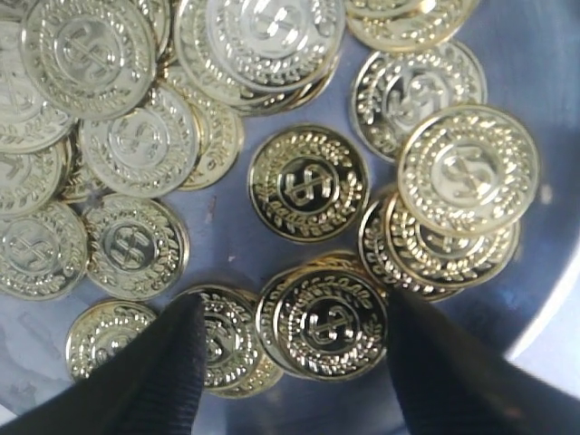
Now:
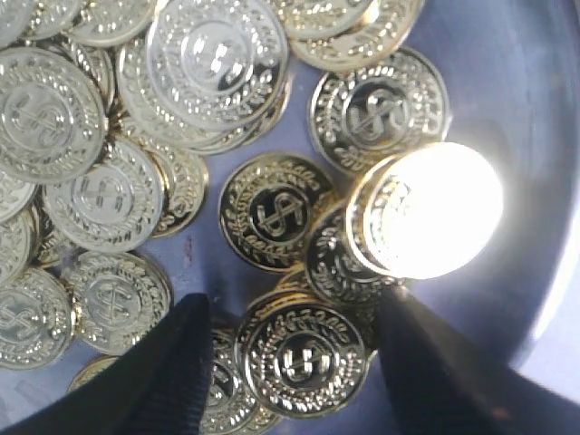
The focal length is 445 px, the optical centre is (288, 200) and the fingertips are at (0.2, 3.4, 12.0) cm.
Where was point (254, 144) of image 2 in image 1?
[293, 113]
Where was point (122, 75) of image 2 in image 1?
[179, 24]
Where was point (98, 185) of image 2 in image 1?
[136, 129]
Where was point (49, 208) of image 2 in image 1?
[83, 144]
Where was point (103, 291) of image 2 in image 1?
[122, 234]
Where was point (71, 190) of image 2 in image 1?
[108, 130]
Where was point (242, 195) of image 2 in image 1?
[274, 160]
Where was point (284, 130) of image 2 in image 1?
[324, 103]
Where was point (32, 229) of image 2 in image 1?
[63, 163]
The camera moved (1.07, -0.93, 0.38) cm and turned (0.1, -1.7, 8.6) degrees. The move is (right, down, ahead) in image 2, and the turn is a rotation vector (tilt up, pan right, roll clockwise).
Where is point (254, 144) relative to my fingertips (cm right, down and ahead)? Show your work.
Match in image 1: (293, 113)
Lens distortion: small
With the camera's turn undone = (293, 113) rotated by (-0.1, 1.7, -8.6) degrees = (293, 113)
Shift in x = 293 - 254 = 39 px
Pixels from centre = 293 - 288 = 5 px
Depth = (focal length * move right - pixels from centre * move ahead) / shift = (445 * 1.07 - 5 * 0.38) / 39 = (476.15 - 1.9) / 39 = 474.25 / 39 = 12.2 cm
Right of the camera = (x - centre x) * depth / focal length = (254 - 288) * 12.2 / 445 = -0.9 cm
Down from the camera = (y - centre y) * depth / focal length = (144 - 200) * 12.2 / 445 = -1.5 cm
Offset = (right, down, depth) - fingertips = (-0.9, -1.5, 12.2) - (0.2, 3.4, 12.0) = (-1.1, -4.9, 0.2) cm
Would the fingertips close on that exact spot? no
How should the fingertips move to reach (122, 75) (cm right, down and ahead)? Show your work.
Match in image 1: (179, 24)
Lens distortion: small
With the camera's turn undone = (179, 24) rotated by (-0.1, 1.7, -8.6) degrees = (168, 43)
Shift in x = 168 - 122 = 46 px
Pixels from centre = 168 - 288 = -120 px
Depth = (focal length * move right - pixels from centre * move ahead) / shift = (445 * 1.07 - (-120) * 0.38) / 46 = (476.15 - (-45.6)) / 46 = 521.75 / 46 = 11.3 cm
Right of the camera = (x - centre x) * depth / focal length = (122 - 288) * 11.3 / 445 = -4.2 cm
Down from the camera = (y - centre y) * depth / focal length = (75 - 200) * 11.3 / 445 = -3.2 cm
Offset = (right, down, depth) - fingertips = (-4.2, -3.2, 11.3) - (0.2, 3.4, 12.0) = (-4.4, -6.6, -0.7) cm
Would the fingertips close on that exact spot? no
